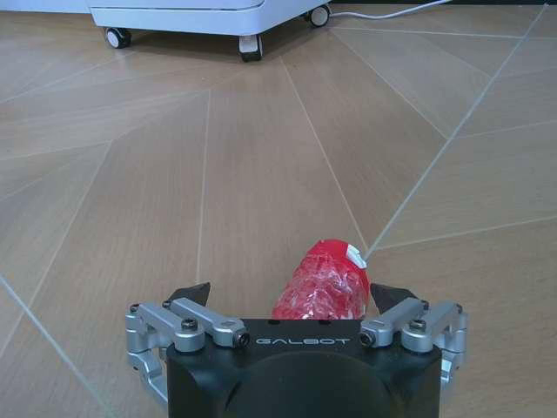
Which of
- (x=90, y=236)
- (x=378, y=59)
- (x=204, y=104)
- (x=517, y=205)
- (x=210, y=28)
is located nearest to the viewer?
(x=517, y=205)

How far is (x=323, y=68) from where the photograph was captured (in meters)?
0.612

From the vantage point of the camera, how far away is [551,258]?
0.252 m

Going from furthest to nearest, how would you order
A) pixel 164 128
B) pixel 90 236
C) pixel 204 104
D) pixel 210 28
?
1. pixel 210 28
2. pixel 204 104
3. pixel 164 128
4. pixel 90 236

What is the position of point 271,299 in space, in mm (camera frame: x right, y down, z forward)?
(-2, 65, 256)

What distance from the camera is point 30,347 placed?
24.9cm

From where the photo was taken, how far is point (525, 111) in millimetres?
414

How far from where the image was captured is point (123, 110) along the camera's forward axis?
581mm

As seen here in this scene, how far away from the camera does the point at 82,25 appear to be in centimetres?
123.6

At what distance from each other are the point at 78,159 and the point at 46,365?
30.9 centimetres

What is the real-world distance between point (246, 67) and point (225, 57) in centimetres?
9.7

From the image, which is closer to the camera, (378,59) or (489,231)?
(489,231)

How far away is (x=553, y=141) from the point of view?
0.360m

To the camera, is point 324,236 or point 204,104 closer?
point 324,236

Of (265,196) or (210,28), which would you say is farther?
(210,28)

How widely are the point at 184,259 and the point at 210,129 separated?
0.246m

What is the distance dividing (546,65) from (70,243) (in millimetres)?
678

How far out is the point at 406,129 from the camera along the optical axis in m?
0.418

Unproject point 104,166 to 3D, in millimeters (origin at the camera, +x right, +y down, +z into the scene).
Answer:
(-220, -59, 441)

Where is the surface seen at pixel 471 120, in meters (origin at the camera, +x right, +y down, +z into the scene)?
(0.242, -0.112, 0.414)

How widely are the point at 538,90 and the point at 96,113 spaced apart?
67.4cm

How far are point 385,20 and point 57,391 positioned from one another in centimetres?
90.6

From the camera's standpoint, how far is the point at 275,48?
74.0cm
